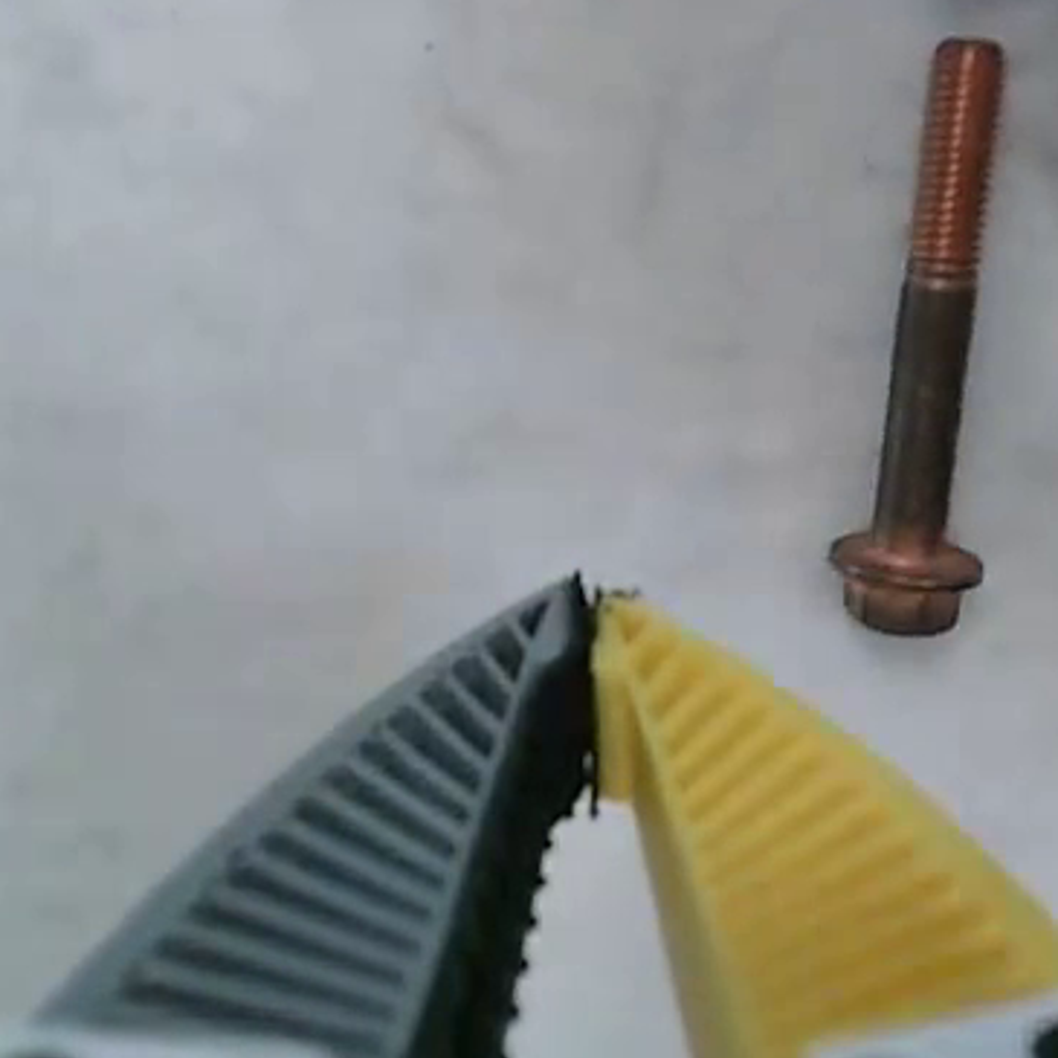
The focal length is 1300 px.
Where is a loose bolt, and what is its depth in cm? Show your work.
Pixel: (923, 337)
Endpoints: (902, 634), (928, 72)
Size in pixels = sqrt((928 - 902)^2 + (634 - 72)^2) = 563 px
Physical size: about 7.4 cm
Distance from the camera = focal length * physical size / size in pixels = 1300 * 7.4 / 563 = 17.1 cm
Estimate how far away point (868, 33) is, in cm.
17.1
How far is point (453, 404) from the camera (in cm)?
18.9
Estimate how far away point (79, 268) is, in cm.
19.2
